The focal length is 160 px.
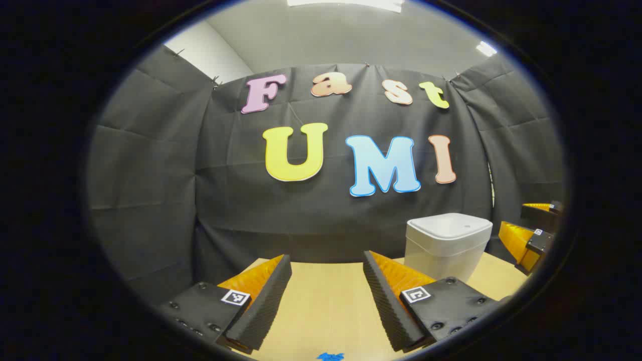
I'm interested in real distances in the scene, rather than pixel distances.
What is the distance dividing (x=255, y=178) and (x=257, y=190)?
7.4cm

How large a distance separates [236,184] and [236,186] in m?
0.013

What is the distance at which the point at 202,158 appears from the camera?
794 mm

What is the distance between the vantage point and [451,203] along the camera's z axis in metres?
0.672

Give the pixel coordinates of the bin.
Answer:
[446, 243]

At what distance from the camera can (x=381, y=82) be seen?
0.700 metres

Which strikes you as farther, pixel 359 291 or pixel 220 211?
pixel 220 211

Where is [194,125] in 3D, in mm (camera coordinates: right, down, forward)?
(-830, -442, 740)

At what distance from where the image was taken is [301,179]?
0.762 metres

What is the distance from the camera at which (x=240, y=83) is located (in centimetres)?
80.2

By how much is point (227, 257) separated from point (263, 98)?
1126 millimetres

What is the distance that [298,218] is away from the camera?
0.760 meters

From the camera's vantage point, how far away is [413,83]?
26.36 inches

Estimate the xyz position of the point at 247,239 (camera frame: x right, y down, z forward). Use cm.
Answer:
(-41.1, 34.8, 77.9)

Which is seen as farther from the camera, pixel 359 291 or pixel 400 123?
pixel 400 123

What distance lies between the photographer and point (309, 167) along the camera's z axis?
0.760 metres

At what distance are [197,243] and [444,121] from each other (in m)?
1.758
